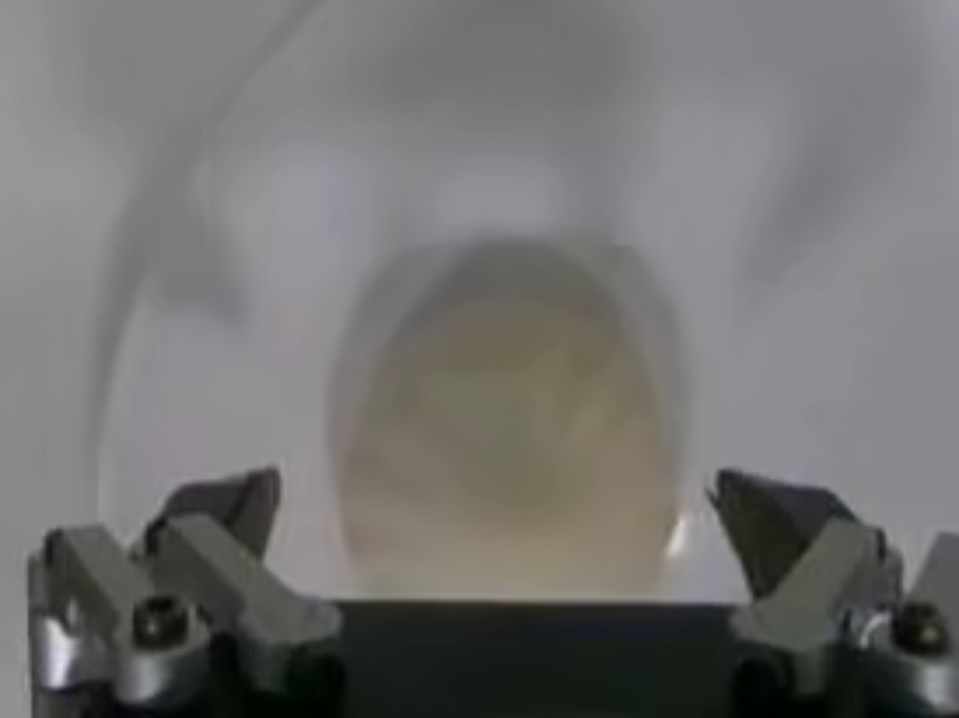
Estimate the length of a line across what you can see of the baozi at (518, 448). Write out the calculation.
Real size ~ 8.2 cm
Edges: (341, 448), (670, 448)
Size in the image = 670 - 341 = 329 px
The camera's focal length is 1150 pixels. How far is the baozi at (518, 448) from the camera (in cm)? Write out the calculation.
Depth = focal length * real size / size in the image = 1150 * 8.2 / 329 = 28.7 cm
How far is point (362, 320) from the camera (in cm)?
28.0
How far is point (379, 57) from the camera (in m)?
0.27
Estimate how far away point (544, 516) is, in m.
0.28
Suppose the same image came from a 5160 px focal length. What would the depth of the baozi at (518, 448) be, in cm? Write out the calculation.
Depth = focal length * real size / size in the image = 5160 * 8.2 / 329 = 128.6 cm
